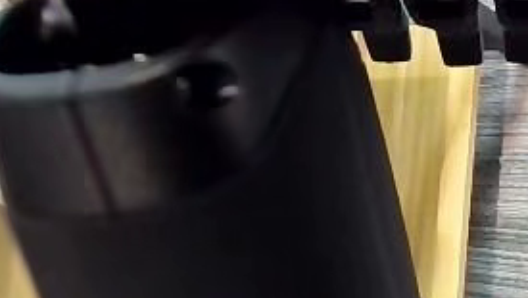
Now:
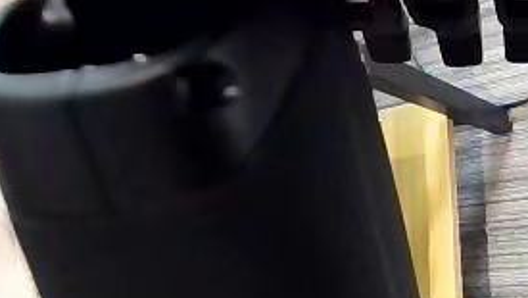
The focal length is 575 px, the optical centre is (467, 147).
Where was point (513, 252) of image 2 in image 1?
[524, 186]
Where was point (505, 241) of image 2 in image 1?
[518, 174]
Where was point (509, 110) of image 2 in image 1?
out of view
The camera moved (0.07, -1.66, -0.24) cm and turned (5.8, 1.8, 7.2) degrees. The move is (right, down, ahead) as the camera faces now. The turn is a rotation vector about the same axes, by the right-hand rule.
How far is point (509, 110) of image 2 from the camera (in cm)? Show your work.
Same point in image 1: out of view, so can't triangulate
Estimated depth: about 67.8 cm
